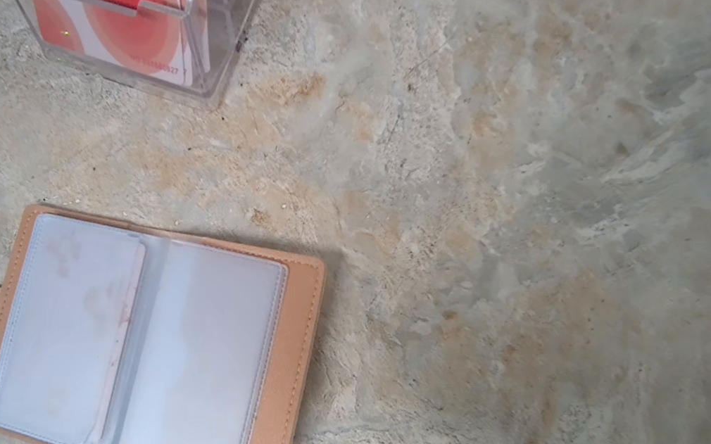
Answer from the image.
Comparing the surface at (x=15, y=27) and the surface at (x=344, y=165), the smaller distance from the camera belongs to the surface at (x=344, y=165).
The estimated depth of the surface at (x=577, y=294) from the camera is 20.3 cm.
Going straight from the surface at (x=131, y=168) to the surface at (x=577, y=294) covers 21.2 cm.
The vector from the surface at (x=497, y=22) to the surface at (x=344, y=165) has a length of 9.1 cm.
The surface at (x=207, y=206) has a depth from the camera of 22.4 cm.
From the viewpoint of this photo, the surface at (x=497, y=22) is 23.2 cm away.
